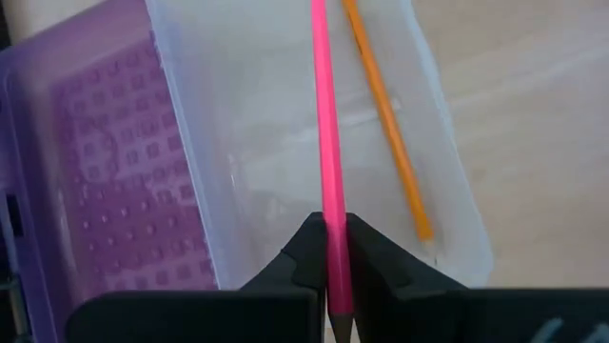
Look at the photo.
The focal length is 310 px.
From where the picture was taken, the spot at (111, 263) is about 22.0 centimetres away.
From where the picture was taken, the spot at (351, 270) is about 8.7 centimetres away.
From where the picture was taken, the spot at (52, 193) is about 23.0 centimetres away.
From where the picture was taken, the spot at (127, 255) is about 21.8 centimetres away.
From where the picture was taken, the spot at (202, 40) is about 20.5 centimetres away.
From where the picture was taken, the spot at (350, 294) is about 8.3 centimetres away.
